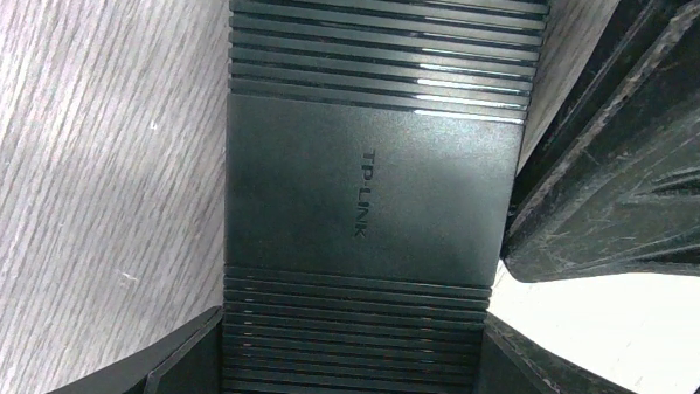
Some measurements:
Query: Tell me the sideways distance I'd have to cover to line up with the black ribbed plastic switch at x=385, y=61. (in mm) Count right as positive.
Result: 10
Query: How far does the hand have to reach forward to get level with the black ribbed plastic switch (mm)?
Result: 18
